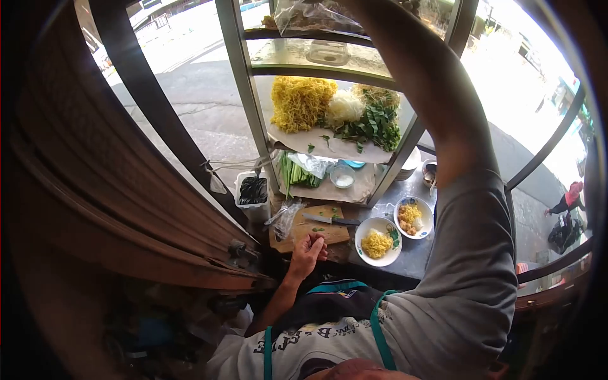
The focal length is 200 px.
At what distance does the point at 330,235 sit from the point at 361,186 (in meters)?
0.223

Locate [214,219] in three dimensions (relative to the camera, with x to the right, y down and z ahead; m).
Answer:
(-0.197, 0.079, 0.404)

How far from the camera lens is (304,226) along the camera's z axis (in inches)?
27.09

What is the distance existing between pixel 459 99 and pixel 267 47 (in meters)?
0.409

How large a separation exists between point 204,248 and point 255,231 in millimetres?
348

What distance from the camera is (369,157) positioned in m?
0.492

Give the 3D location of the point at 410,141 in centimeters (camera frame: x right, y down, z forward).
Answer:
(25.5, -10.2, 40.0)

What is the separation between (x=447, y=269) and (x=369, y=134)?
42.5 centimetres

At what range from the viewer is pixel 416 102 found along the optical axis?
0.581ft

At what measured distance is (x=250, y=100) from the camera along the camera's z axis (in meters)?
0.375

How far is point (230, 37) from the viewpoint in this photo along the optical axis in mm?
242

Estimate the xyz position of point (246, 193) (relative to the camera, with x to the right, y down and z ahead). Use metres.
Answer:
(-0.174, 0.027, 0.596)

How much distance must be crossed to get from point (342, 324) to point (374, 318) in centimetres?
5.6

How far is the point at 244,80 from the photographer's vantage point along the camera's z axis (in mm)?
326

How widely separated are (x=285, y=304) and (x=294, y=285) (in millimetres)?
63

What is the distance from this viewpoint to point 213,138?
2.829 meters

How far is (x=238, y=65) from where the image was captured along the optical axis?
294 mm

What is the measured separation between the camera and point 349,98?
504mm
